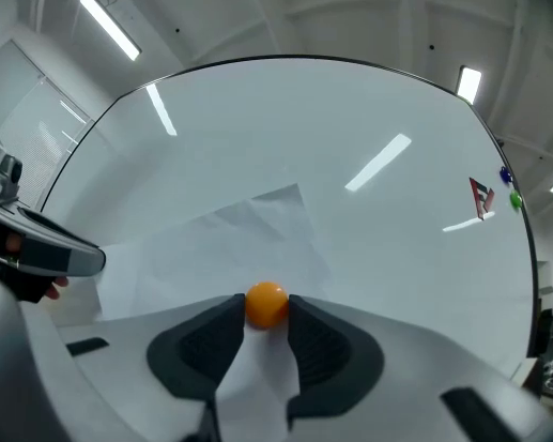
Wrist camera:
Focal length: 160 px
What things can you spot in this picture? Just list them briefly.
Orange ball, gripper fingers, whiteboard, white paper, ceiling lights, part of a hand, another grey device

Depth comparison between the spot at (288, 148) and the spot at pixel (265, 303): which is farther?
The spot at (288, 148).

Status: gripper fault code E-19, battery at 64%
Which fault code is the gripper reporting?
E-19

Estimate depth: the spot at (151, 250). Use millimeters.
129 mm.

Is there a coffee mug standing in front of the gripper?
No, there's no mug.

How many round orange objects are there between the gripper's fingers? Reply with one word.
One

